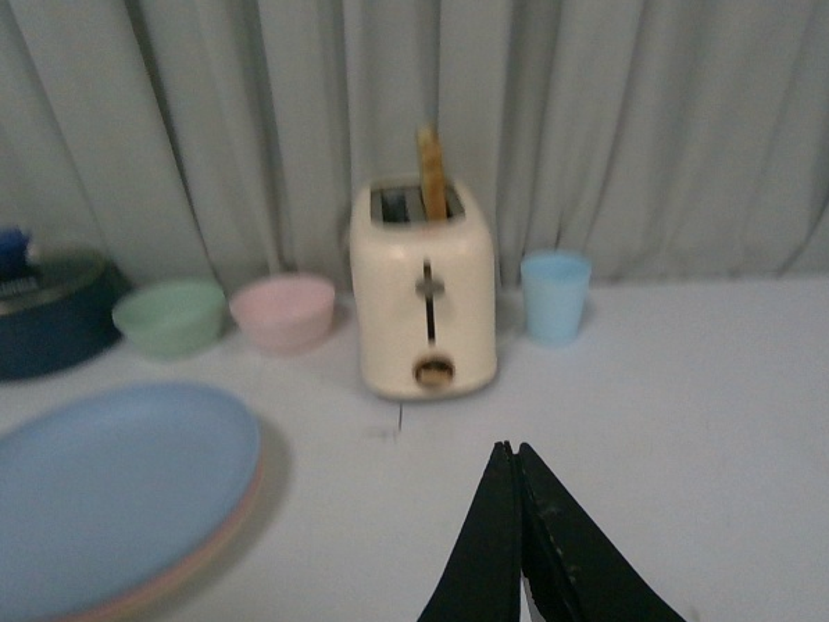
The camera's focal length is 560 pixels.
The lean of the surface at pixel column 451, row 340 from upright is 3 degrees.
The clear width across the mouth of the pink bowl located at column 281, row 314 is 11.5 cm.
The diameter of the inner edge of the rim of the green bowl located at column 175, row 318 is 11.1 cm.
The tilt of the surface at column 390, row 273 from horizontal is 83 degrees.
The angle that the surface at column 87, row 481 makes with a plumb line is 88 degrees.
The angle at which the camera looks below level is 28 degrees.
